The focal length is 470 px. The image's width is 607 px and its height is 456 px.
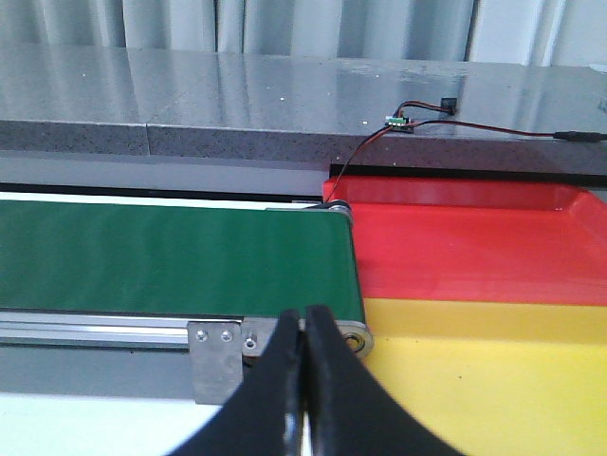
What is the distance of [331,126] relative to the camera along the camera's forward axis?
58.0 cm

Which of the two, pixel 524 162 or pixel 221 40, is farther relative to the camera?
pixel 221 40

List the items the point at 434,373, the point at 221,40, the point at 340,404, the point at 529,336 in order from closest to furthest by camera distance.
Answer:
the point at 340,404 < the point at 434,373 < the point at 529,336 < the point at 221,40

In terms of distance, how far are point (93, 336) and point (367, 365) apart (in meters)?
0.191

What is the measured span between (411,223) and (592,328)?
222 mm

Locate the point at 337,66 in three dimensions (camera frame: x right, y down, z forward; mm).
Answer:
(77, -317, 984)

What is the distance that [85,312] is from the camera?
0.959 ft

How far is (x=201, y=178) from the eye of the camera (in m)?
0.604

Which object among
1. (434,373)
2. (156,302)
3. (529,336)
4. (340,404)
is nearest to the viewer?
(340,404)

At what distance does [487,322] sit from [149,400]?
0.851ft

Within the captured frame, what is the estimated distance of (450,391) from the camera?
32.7 cm

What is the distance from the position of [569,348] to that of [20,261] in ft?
1.375

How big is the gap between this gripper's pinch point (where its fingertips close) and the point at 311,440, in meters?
0.028

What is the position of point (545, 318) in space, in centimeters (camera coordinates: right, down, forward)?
(19.2, 7.9, 36.9)

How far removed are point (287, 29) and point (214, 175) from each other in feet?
2.061

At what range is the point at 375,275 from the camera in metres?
0.453

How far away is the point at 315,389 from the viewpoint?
8.5 centimetres

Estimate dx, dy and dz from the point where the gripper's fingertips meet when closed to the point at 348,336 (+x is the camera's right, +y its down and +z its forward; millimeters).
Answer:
(27, 42, 172)

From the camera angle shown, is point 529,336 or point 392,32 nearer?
point 529,336

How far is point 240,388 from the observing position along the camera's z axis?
79 millimetres

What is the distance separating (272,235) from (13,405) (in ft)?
0.695

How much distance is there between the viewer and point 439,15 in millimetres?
1085

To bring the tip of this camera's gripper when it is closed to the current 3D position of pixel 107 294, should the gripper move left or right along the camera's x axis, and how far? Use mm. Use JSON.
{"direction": "left", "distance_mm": 129}

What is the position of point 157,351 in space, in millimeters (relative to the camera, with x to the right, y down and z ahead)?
(-105, 98, 346)

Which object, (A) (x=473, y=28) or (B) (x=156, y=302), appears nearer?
(B) (x=156, y=302)

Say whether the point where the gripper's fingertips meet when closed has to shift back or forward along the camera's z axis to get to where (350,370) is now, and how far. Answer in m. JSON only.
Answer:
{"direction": "back", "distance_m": 0.034}

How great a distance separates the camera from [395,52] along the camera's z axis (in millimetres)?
1118
